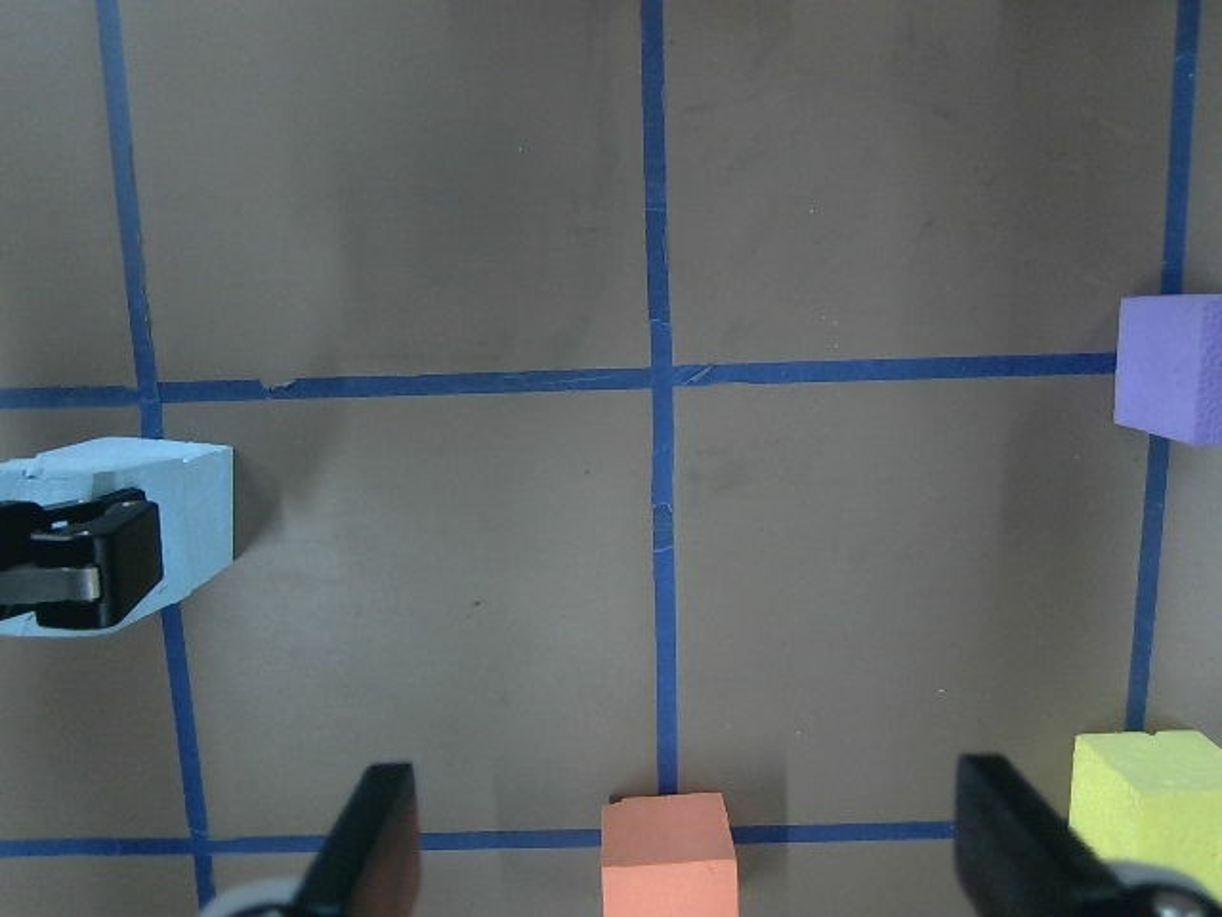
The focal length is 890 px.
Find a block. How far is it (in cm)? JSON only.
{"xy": [669, 849], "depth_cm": 40.6}
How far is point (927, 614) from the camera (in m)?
0.436
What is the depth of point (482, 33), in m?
0.391
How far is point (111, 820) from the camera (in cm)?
46.1
